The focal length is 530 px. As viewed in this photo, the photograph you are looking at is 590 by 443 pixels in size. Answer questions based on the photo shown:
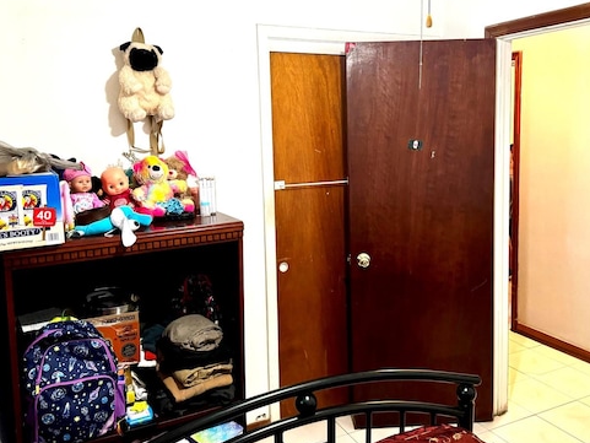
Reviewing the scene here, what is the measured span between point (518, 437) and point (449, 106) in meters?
1.71

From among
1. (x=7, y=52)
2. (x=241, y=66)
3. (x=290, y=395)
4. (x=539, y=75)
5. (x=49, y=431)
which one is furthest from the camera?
(x=539, y=75)

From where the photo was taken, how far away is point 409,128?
259 centimetres

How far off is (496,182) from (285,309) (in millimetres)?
1282

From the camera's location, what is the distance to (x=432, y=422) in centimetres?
159

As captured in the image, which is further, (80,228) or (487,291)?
(487,291)

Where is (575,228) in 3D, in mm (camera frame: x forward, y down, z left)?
(3473, 50, -1878)

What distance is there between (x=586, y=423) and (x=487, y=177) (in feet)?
4.66

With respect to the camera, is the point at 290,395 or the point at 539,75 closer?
the point at 290,395

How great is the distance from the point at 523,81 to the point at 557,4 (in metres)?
1.56

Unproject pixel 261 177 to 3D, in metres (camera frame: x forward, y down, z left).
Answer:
(2.61, -0.22, 0.16)

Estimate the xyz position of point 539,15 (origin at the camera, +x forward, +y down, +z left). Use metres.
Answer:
(2.33, -0.94, -1.11)

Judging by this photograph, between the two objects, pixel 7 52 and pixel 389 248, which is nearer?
pixel 7 52

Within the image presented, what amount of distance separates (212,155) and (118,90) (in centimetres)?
49

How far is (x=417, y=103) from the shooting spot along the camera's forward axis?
8.44 ft

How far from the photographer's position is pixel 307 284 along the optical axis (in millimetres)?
2853

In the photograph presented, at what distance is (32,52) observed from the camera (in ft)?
6.94

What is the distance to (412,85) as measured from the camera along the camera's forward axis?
2.57 meters

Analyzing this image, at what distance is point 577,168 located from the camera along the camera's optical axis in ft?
11.2

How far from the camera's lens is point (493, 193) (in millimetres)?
2669

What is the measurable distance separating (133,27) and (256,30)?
0.56 m

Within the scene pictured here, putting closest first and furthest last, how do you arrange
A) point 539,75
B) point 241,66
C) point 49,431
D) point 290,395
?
point 290,395 → point 49,431 → point 241,66 → point 539,75

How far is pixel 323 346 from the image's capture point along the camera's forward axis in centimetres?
294
